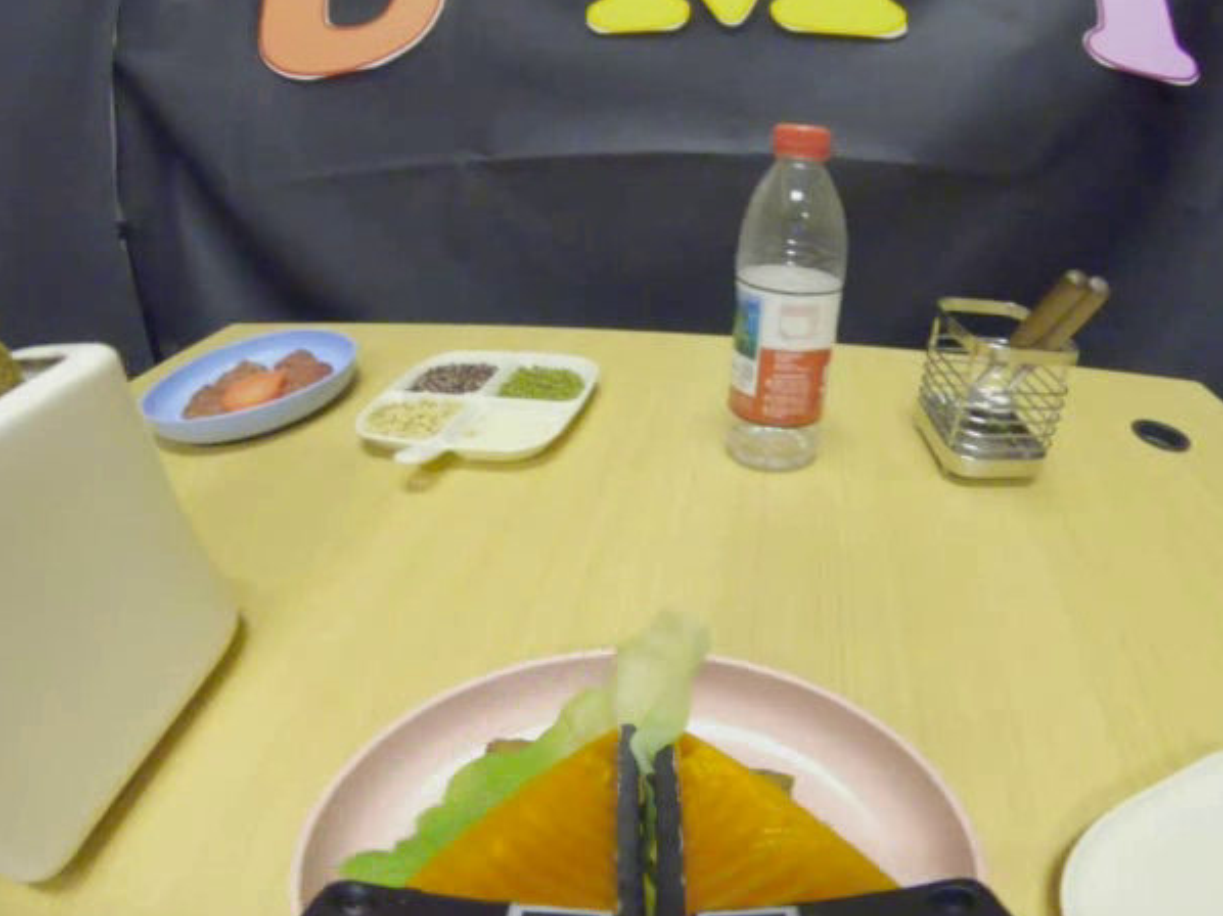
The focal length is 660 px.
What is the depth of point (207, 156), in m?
0.644
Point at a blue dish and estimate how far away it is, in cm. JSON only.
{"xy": [164, 403], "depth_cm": 45.7}
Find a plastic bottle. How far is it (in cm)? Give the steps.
Position in the image: (790, 260)
Edges: (738, 293), (840, 301)
Apparent size = sqrt((840 - 738)^2 + (301 - 293)^2) = 102 px
Actual size ≈ 5.9 cm
Distance = focal length * actual size / apparent size = 660 * 5.9 / 102 = 38.2 cm
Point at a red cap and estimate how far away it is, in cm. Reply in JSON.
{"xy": [800, 142], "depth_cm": 32.1}
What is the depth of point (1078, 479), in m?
0.407
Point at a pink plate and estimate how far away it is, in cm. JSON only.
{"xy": [774, 720], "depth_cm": 21.8}
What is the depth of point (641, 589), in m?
0.318
